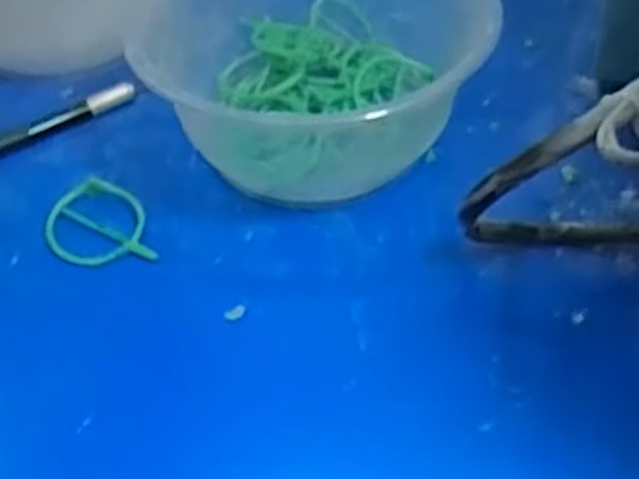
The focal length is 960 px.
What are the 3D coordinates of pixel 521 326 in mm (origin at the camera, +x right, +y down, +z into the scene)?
(67, 29, 320)

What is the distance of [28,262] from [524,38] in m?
0.240

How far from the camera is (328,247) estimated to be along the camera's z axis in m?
0.351

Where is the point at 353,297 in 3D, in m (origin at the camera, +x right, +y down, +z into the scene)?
(0.012, 0.020, 0.332)

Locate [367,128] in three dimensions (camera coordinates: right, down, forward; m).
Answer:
(0.018, -0.042, 0.370)

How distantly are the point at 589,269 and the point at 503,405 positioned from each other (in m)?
0.068

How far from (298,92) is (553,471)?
184 millimetres

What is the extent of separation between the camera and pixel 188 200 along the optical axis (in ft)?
1.218

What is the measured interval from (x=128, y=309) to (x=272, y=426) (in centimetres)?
7.2

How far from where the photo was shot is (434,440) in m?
0.290

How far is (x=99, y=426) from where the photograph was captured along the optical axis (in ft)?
0.978

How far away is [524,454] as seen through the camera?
0.937ft

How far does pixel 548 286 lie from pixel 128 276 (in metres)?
0.148

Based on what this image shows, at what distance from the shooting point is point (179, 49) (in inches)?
15.50

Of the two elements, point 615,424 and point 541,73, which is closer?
point 615,424

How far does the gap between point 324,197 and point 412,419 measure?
0.344ft

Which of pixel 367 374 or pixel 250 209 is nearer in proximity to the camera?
pixel 367 374

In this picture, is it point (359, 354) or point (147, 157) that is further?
point (147, 157)

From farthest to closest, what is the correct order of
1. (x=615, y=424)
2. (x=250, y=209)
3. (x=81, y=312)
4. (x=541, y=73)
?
(x=541, y=73) → (x=250, y=209) → (x=81, y=312) → (x=615, y=424)

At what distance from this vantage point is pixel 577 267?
1.107 ft

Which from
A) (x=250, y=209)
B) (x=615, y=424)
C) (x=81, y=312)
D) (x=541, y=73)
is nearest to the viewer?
(x=615, y=424)

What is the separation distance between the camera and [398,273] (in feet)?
1.113

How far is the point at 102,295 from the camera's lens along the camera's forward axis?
13.30 inches
